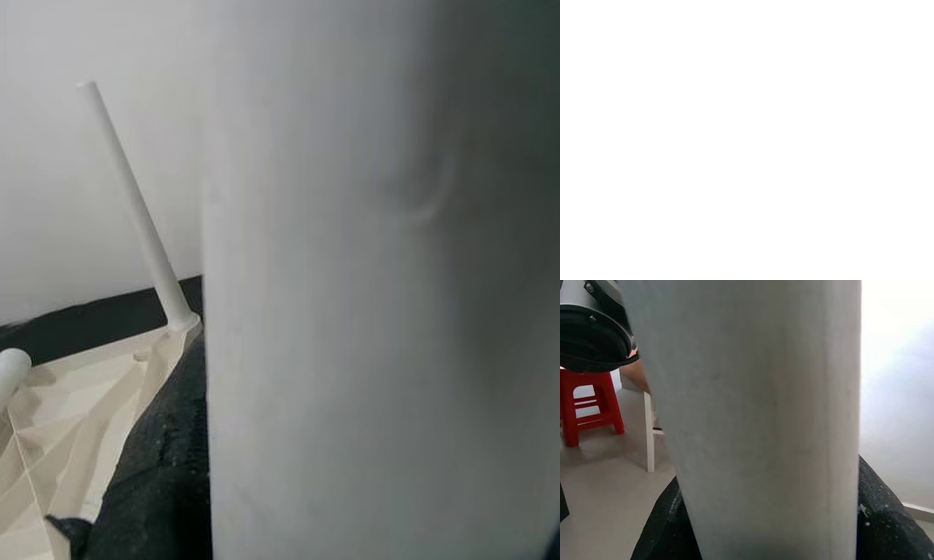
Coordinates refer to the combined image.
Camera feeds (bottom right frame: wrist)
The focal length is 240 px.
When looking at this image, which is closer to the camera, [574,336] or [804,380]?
[804,380]

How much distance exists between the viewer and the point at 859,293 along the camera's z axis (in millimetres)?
57

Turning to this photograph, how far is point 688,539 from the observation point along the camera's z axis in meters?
0.06

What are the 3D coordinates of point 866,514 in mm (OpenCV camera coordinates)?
(31, 26, 63)

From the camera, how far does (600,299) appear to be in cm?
20.4

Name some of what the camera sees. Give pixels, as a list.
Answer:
- red stool (589,406)

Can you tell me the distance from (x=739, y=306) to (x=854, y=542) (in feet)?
0.22

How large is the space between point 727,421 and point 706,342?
0.73 inches

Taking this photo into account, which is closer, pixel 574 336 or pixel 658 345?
pixel 658 345

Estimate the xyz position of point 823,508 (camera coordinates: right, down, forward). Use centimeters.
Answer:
(1.9, 2.3, 6.1)

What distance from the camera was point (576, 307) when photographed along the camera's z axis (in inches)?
7.49

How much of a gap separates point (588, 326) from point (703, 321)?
0.659ft

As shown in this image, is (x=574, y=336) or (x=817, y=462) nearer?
(x=817, y=462)

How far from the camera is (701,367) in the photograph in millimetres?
55

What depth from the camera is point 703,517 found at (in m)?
0.06

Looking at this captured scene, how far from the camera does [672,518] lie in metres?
0.06

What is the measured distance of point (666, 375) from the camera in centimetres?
5.9
